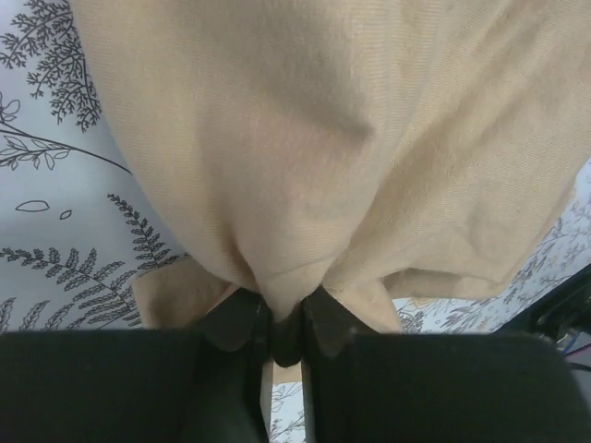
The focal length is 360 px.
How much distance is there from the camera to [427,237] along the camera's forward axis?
14.6 cm

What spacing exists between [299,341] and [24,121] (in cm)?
10.2

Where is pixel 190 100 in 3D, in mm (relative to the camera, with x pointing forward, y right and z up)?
(92, -25, 32)

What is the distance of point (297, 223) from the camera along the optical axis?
0.296 feet

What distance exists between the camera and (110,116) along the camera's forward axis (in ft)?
0.31

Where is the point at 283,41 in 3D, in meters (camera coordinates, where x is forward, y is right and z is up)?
(0.080, -0.001, 0.041)

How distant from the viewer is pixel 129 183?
12.4 cm

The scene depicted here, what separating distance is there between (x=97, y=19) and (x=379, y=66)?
66 millimetres

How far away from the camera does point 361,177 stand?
93 mm

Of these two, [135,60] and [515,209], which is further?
[515,209]

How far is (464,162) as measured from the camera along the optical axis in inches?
5.28

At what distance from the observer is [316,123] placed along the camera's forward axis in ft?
0.29

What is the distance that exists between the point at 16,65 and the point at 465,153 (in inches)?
5.75

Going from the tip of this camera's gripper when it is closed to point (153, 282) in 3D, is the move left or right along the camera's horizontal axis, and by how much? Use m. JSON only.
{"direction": "left", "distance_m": 0.051}

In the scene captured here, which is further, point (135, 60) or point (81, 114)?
point (81, 114)

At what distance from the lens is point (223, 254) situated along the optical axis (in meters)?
0.11

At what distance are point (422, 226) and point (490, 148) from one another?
0.126ft

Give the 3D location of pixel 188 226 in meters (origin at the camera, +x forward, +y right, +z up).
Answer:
(0.105, -0.029, 0.000)

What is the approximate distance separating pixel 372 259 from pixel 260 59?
8.8 centimetres

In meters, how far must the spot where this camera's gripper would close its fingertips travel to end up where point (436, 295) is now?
0.09

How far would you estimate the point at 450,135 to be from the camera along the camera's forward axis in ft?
0.44

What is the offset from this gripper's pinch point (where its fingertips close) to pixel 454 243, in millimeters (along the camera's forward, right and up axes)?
(5, 73, 10)

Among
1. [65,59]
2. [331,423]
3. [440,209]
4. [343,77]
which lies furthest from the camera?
[440,209]

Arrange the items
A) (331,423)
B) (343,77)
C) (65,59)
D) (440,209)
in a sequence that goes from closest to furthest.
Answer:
(331,423) → (343,77) → (65,59) → (440,209)

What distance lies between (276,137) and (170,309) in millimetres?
88

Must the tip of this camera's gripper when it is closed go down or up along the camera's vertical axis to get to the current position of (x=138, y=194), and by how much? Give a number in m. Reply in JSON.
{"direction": "up", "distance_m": 0.029}
